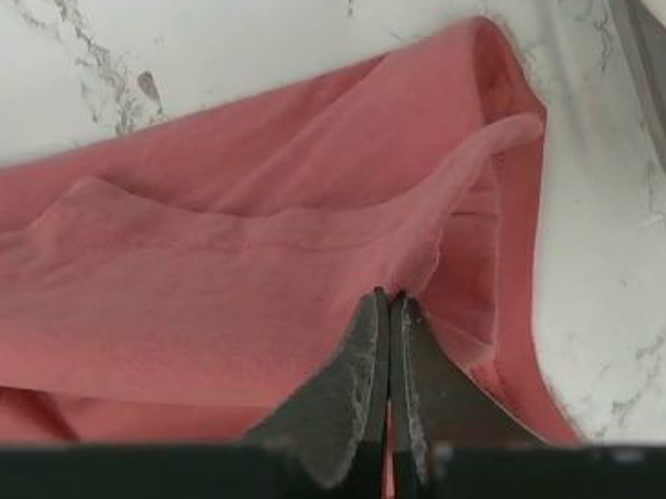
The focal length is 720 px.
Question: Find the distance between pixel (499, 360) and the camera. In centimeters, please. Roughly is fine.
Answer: I'd say 28 cm.

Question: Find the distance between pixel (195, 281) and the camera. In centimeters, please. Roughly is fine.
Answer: I'd say 29 cm.

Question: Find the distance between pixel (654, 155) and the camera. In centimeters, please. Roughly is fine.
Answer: I'd say 29 cm.

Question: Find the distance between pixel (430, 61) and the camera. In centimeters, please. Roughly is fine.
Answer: I'd say 28 cm.

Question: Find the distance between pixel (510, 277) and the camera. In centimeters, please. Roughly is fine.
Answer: I'd say 29 cm.

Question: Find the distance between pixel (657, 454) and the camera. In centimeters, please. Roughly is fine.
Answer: I'd say 3 cm.

